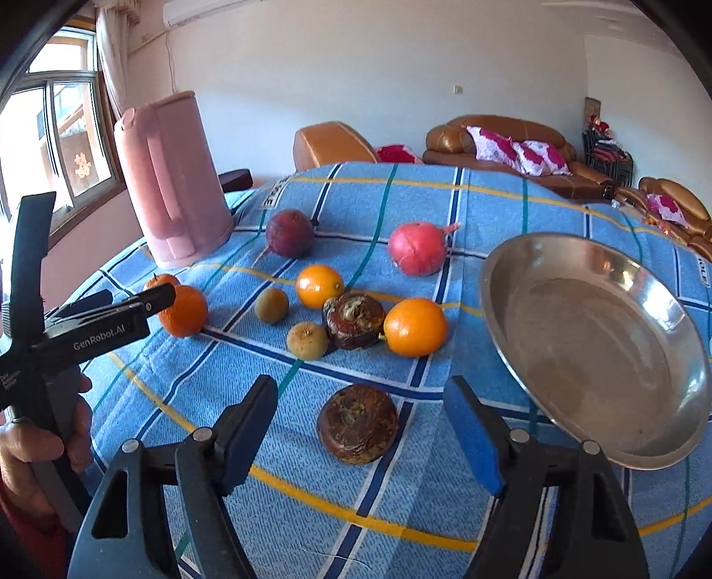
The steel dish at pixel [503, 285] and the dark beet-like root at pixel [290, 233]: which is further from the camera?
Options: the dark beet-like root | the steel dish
the dark beet-like root
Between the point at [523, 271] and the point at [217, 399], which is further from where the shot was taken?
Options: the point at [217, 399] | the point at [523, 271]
the point at [523, 271]
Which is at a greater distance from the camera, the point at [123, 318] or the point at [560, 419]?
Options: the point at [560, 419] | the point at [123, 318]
the point at [123, 318]
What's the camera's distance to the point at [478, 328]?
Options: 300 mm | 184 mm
184 mm
